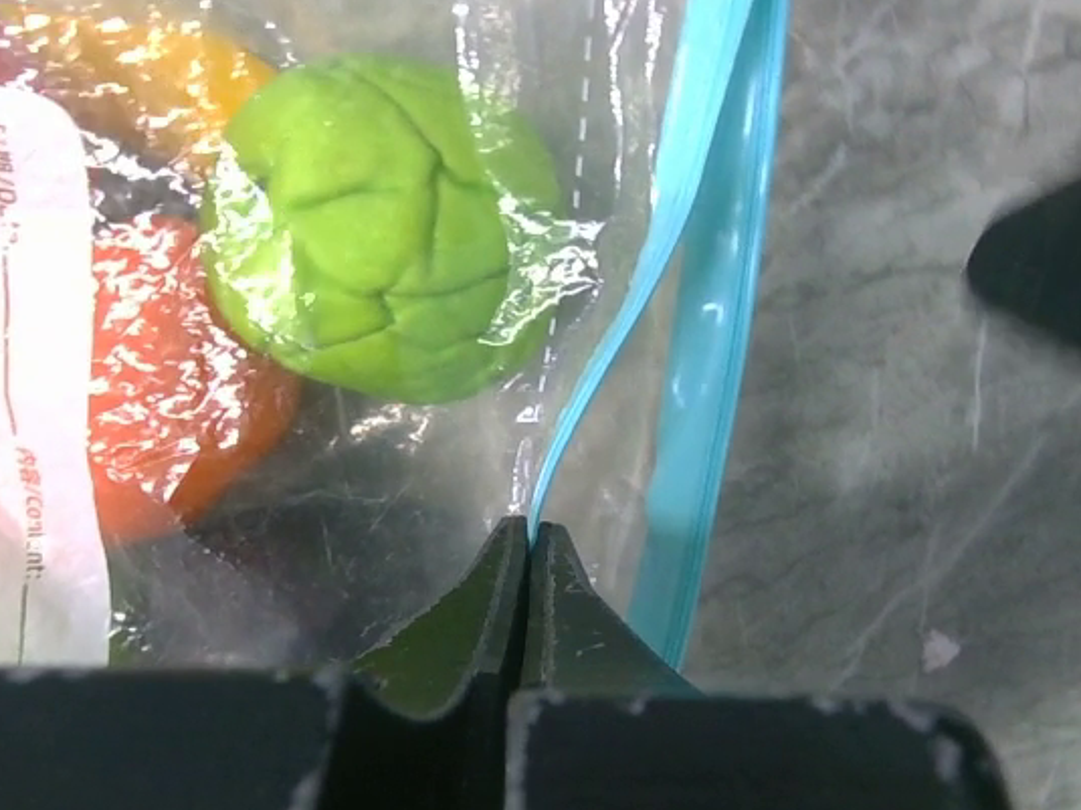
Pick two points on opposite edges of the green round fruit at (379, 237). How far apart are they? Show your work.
Real size ≈ 6.0 cm
Edges: (358, 391), (405, 61)
Size in pixels = √((405 - 358)² + (391 - 61)²) = 333 px
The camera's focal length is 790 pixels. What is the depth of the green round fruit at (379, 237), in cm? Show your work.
Distance = focal length · real size / size in pixels = 790 · 6.0 / 333 = 14.2 cm
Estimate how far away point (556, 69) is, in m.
0.191
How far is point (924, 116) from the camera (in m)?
0.176
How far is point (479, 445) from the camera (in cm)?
20.6
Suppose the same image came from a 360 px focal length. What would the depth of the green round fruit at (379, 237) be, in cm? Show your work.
Distance = focal length · real size / size in pixels = 360 · 6.0 / 333 = 6.5 cm
